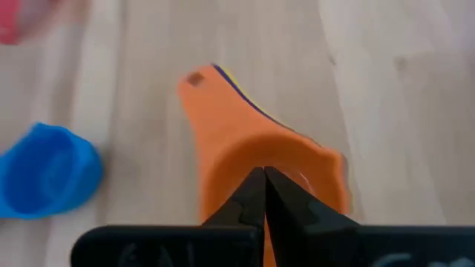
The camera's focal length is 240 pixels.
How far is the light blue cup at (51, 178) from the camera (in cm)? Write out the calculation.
True size ≈ 6.5 cm
Endpoints: (51, 126), (51, 214)
Apparent size = 214 - 126 = 88 px
Distance from the camera = focal length * true size / apparent size = 240 * 6.5 / 88 = 17.7 cm
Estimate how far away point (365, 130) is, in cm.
17.2
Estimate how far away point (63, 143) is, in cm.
19.3
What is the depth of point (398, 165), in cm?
16.1
